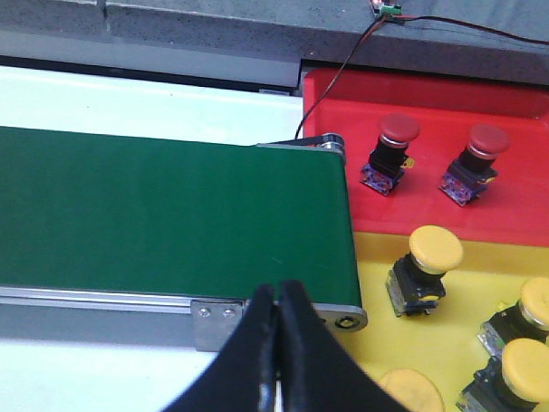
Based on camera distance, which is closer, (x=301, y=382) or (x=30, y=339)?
(x=301, y=382)

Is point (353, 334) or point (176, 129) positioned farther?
point (176, 129)

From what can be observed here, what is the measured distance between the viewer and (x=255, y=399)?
0.066 m

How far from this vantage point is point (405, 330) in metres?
0.355

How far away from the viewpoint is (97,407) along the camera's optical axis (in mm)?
301

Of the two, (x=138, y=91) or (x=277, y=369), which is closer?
(x=277, y=369)

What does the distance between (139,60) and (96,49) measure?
0.049 meters

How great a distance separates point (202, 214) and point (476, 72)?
1.225 ft

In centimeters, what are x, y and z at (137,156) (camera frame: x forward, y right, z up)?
(36.2, -11.1, 4.0)

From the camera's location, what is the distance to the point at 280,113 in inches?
21.01

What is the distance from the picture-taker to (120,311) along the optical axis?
29.7 centimetres

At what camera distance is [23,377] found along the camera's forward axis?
310 millimetres

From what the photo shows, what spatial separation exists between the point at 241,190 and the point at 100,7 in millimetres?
285

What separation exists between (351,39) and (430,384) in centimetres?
36.9

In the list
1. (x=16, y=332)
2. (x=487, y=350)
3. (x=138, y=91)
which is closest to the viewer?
(x=16, y=332)

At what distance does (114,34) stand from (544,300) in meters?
0.484

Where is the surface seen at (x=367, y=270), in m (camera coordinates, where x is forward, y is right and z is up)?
(0.390, 0.081, -0.056)

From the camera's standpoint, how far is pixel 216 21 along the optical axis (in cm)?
48.3

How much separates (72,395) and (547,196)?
471mm

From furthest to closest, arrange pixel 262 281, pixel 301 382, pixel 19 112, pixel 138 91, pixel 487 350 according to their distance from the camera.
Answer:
pixel 138 91 → pixel 19 112 → pixel 487 350 → pixel 262 281 → pixel 301 382

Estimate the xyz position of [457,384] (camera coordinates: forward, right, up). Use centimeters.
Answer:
(33.0, 13.3, -13.0)

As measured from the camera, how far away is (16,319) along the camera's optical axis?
1.036ft

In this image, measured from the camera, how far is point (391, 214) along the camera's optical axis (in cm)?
43.3
